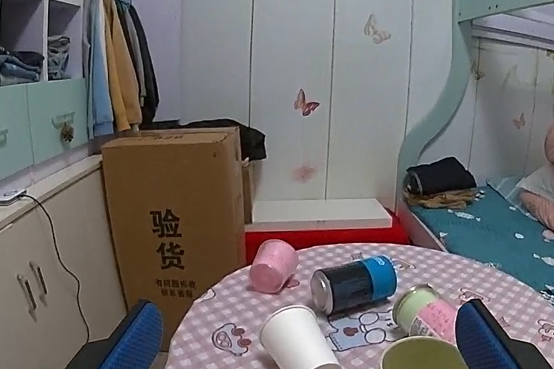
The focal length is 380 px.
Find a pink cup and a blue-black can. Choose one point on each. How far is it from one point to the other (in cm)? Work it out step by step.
Pink cup: at (275, 262), depth ≈ 57.8 cm
Blue-black can: at (361, 282), depth ≈ 51.9 cm
Gap across the image ≈ 12.6 cm
Depth gap = 57.8 - 51.9 = 5.9 cm
Distance = √(gap across the image² + depth gap²) = √(12.6² + 5.9²) = 13.9 cm
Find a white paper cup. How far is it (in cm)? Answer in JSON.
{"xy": [292, 338], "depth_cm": 39.3}
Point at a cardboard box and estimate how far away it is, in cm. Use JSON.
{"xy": [174, 186], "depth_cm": 118.1}
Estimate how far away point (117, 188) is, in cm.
117.1
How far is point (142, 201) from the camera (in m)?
1.192
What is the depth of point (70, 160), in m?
1.120
